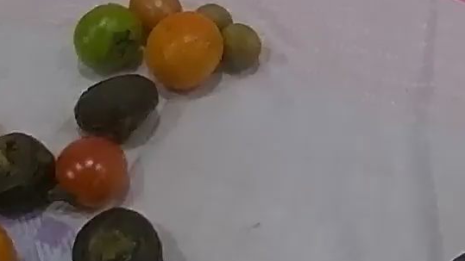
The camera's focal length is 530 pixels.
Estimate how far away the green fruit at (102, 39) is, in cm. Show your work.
Physical span ~ 3.7 cm
Edge pixels: (75, 48), (142, 28)
Apparent span = sqrt((142 - 75)**2 + (48 - 28)**2) = 70 px
Depth = focal length * physical span / apparent span = 530 * 3.7 / 70 = 28.0 cm
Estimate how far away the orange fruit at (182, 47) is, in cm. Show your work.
Physical span ~ 3.7 cm
Edge pixels: (158, 23), (210, 75)
Apparent span = sqrt((210 - 158)**2 + (75 - 23)**2) = 74 px
Depth = focal length * physical span / apparent span = 530 * 3.7 / 74 = 26.5 cm
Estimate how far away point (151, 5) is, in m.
0.285
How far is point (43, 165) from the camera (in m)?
0.221
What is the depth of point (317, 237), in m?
0.221
